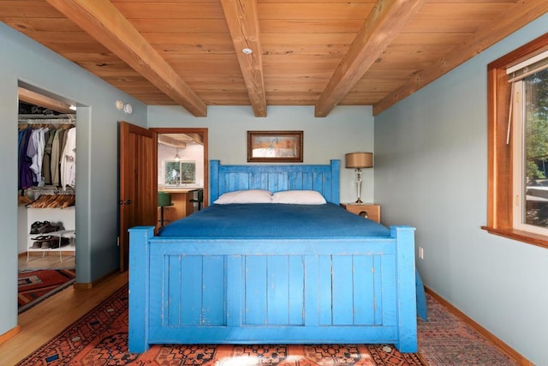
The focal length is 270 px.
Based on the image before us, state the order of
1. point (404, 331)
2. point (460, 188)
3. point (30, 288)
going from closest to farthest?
point (404, 331), point (460, 188), point (30, 288)

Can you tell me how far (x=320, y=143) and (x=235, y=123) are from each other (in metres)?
1.30

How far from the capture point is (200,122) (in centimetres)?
401

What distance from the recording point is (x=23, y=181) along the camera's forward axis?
328 cm

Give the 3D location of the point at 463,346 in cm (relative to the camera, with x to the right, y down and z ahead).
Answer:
(128, 110, 180)

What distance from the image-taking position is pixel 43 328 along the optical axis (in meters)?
2.04

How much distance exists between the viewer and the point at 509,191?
1829 millimetres

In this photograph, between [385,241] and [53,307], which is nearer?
[385,241]

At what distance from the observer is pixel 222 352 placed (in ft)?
5.69

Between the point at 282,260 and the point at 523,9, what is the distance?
6.87 ft

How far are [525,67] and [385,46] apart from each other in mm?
855

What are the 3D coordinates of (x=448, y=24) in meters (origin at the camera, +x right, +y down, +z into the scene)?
(1.21, -1.10, 1.86)

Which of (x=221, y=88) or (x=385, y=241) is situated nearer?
(x=385, y=241)

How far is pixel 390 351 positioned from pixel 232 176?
9.33 ft

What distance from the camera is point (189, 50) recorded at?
87.6 inches

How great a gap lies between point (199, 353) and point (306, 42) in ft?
7.73

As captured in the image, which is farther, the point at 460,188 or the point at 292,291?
the point at 460,188

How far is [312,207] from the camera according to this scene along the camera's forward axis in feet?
10.3

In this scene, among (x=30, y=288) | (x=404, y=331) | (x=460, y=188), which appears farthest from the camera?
(x=30, y=288)

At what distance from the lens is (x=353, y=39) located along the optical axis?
80.8 inches

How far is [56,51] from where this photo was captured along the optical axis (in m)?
2.29

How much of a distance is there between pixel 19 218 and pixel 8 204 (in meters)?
2.52

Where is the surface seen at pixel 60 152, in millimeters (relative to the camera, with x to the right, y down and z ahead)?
(-2696, -389, 3371)
